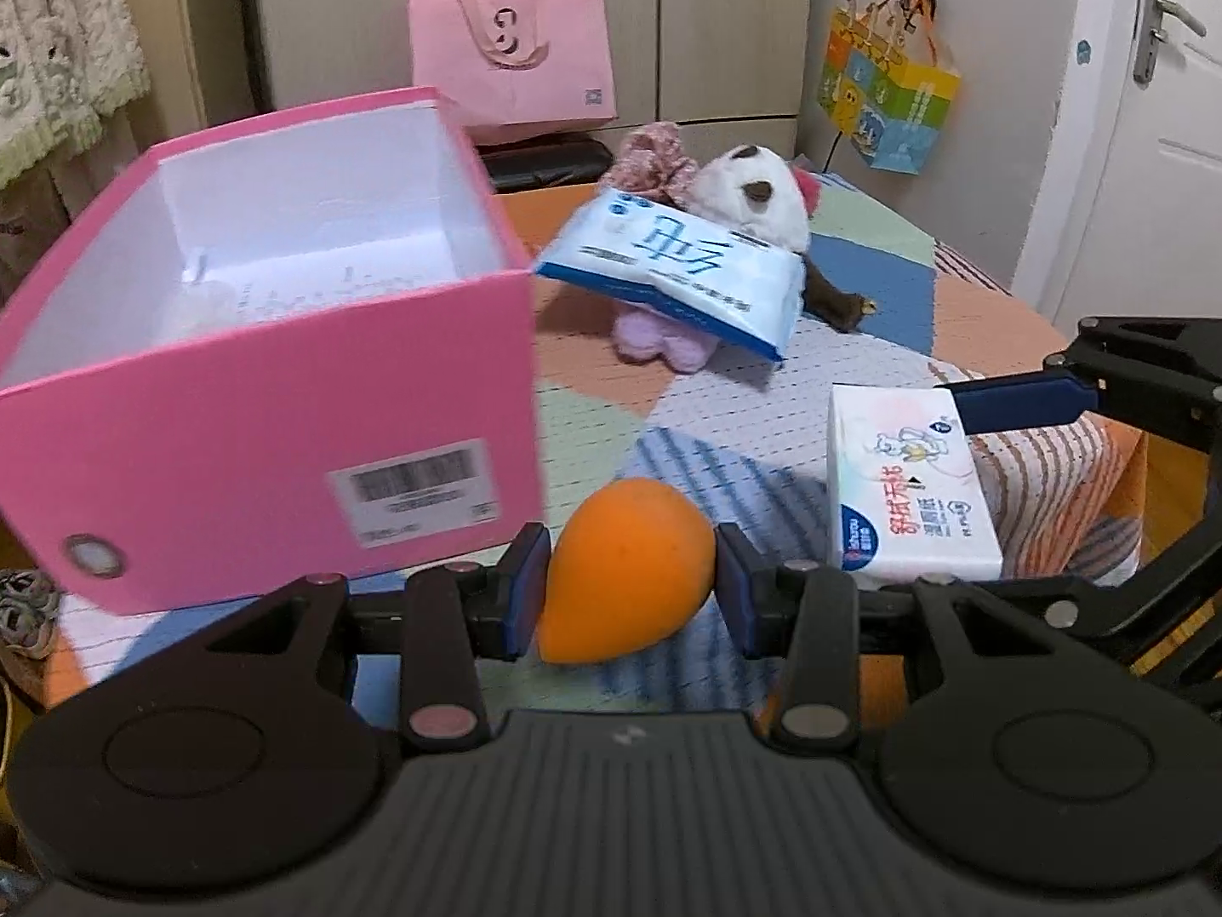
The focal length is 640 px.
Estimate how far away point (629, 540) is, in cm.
14.4
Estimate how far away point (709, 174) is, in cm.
37.0
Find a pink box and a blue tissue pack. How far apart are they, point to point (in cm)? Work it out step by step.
Pink box: pixel (265, 369), depth ≈ 14.7 cm
Blue tissue pack: pixel (719, 280), depth ≈ 29.0 cm
Offset across the image ≈ 14.5 cm
Depth offset = 29.0 − 14.7 = 14.3 cm
Straight-line distance = √(offset across the image² + depth offset²) = √(14.5² + 14.3²) = 20.4 cm
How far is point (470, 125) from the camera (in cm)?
89.2
